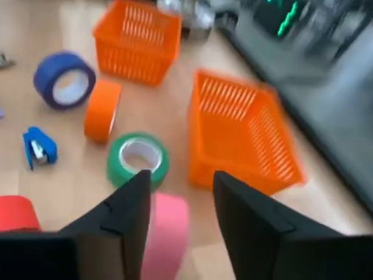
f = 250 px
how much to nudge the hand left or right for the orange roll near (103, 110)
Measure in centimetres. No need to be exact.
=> The left-right offset of the orange roll near (103, 110) with respect to the end effector is 7 cm to the left.
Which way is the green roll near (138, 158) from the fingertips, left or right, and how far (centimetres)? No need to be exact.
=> To line the gripper up with the green roll near (138, 158), it needs to move 4 cm to the left.
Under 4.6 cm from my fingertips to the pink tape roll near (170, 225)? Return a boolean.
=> False
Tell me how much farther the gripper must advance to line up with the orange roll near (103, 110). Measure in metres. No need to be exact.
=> In the pointing direction, the distance still to close between the jaws and the orange roll near (103, 110) is 0.14 m.
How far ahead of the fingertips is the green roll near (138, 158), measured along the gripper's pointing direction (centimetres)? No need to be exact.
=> The approach depth from the fingertips to the green roll near (138, 158) is about 16 cm.
